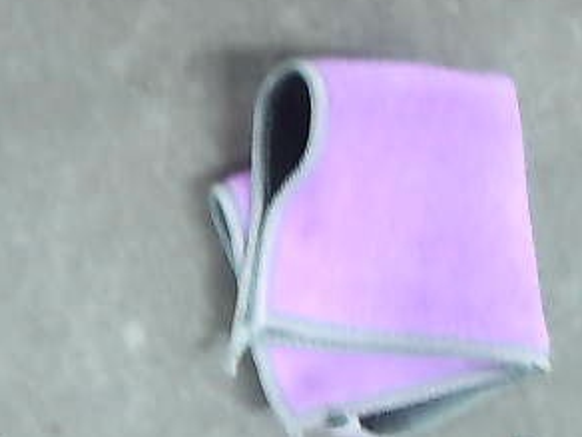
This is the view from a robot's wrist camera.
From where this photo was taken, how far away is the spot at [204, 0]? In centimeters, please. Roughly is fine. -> 37
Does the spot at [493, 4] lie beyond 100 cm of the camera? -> no
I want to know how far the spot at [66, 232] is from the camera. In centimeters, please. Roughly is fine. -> 33
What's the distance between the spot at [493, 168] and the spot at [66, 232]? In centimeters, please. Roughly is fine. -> 17
